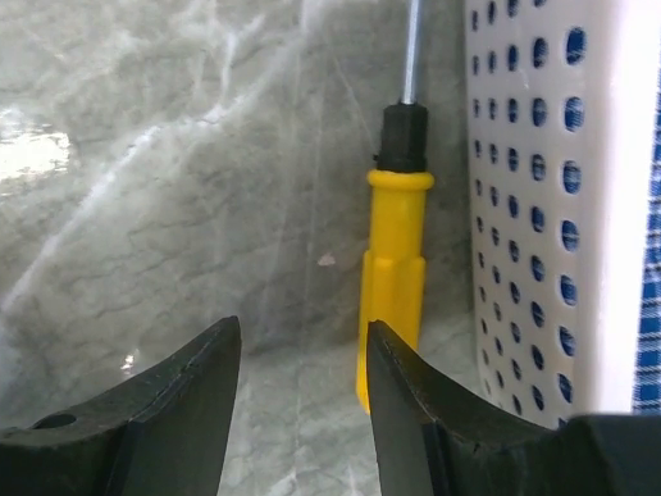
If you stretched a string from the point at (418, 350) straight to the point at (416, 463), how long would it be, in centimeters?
About 11 centimeters, straight-line.
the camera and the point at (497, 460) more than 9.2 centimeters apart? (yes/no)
no
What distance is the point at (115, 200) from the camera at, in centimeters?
About 14 centimeters from the camera.
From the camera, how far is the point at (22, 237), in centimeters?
14 centimeters.
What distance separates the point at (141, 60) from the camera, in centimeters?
13 centimeters, roughly.
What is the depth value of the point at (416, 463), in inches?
About 3 inches.
